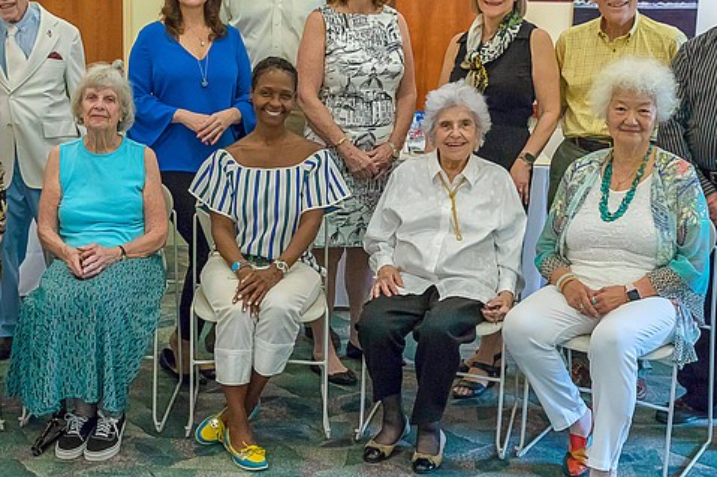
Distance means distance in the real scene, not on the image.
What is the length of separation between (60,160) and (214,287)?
67 centimetres

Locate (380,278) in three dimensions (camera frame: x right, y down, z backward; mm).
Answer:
(72, 129, -2845)

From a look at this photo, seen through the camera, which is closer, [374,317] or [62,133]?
[374,317]

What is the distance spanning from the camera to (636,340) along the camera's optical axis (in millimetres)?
2466

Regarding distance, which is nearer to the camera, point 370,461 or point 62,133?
point 370,461

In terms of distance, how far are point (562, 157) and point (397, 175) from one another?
2.21 ft

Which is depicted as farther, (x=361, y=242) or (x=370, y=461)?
(x=361, y=242)

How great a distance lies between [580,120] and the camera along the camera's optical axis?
3.12 meters

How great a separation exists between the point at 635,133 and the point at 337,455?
135 centimetres

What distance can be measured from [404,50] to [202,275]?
1113mm

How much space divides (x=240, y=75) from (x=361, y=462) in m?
1.43

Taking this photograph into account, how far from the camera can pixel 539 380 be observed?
263cm

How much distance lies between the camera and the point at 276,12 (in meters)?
3.34

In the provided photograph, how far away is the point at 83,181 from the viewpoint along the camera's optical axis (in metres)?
2.84

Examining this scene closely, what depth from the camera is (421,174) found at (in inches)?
115

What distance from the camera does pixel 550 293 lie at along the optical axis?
2728mm

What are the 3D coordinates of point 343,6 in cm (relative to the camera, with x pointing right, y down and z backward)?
(-5, -85, -318)

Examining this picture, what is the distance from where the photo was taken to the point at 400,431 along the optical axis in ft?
9.23

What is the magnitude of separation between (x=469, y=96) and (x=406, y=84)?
485mm

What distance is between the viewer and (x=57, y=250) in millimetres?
2775

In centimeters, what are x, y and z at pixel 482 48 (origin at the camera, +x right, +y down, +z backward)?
(44, -67, -308)
